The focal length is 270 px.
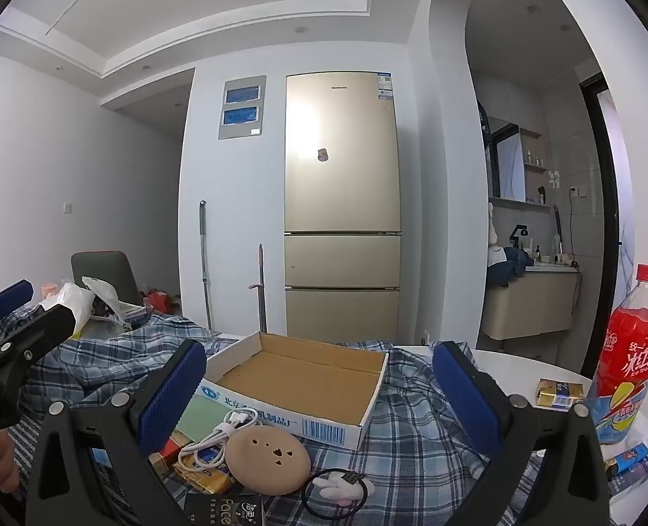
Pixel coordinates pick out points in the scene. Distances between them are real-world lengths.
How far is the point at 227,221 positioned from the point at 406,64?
69.93 inches

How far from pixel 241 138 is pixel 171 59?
1.118 m

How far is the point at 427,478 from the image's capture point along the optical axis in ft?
0.605

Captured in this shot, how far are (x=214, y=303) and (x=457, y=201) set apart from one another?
169.2 centimetres

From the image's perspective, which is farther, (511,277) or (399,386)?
(511,277)

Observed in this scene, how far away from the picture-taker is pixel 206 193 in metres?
1.739

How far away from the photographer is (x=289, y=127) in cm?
115.2

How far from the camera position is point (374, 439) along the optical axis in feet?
0.852

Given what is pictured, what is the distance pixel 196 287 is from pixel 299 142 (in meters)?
1.282

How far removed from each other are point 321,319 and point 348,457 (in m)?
1.007

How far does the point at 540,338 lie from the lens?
1.618m

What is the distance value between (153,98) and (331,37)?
1.901m

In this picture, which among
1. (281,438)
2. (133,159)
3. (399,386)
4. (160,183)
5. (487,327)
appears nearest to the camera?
(281,438)

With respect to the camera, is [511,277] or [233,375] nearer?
[233,375]

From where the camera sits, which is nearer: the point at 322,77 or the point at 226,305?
the point at 322,77

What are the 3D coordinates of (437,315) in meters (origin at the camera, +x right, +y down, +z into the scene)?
(0.617, 0.286, 1.356)

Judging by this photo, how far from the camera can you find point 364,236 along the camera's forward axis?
1180mm

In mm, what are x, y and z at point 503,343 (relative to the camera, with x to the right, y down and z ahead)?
(1346, 597, 1626)

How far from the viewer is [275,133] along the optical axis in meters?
1.660

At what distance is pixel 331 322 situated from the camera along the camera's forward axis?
123.1 cm

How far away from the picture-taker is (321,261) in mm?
1208

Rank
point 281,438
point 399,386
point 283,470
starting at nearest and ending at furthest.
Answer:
point 283,470
point 281,438
point 399,386

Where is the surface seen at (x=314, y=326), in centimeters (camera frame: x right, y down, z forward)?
(-4.6, 29.9, 124.1)
